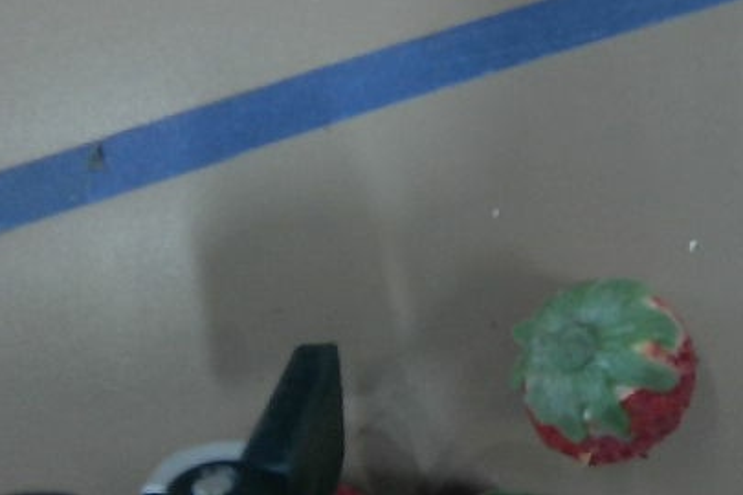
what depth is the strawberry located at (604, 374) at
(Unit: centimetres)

14 cm

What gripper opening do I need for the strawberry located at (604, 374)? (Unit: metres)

0.03 m

